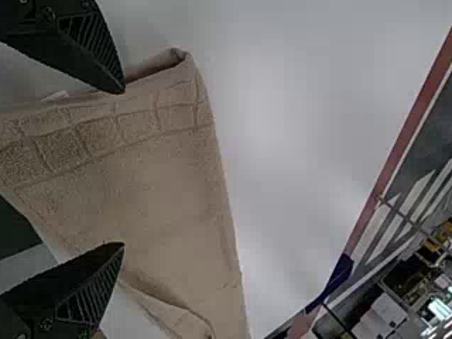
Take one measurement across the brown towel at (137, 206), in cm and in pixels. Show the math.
Physical span ~ 18.7 cm
Edge pixels: (35, 226), (225, 190)
Span in the image = sqrt((225 - 35)**2 + (226 - 190)**2) = 193 px
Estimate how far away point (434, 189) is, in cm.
539.2
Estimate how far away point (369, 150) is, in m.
0.568
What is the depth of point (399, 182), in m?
3.848
